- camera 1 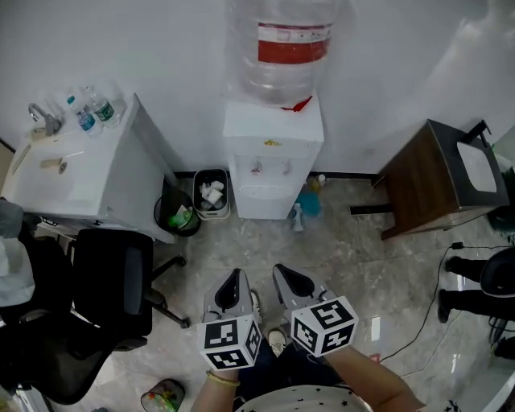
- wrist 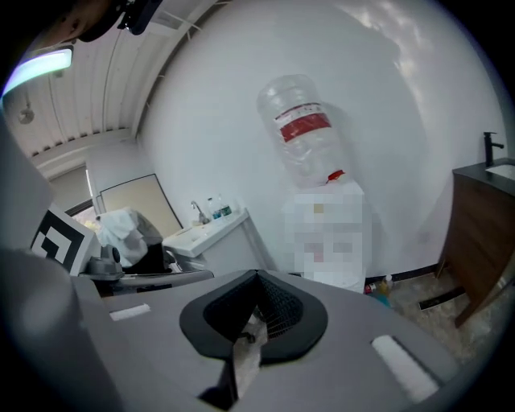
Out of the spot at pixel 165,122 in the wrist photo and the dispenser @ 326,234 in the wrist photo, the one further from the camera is the spot at pixel 165,122 in the wrist photo.
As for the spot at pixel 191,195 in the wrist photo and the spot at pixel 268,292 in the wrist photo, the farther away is the spot at pixel 191,195 in the wrist photo.
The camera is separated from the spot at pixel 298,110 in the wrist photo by 33.6 centimeters.
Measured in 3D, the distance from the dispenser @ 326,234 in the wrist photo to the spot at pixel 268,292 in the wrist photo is 42.3 centimeters.
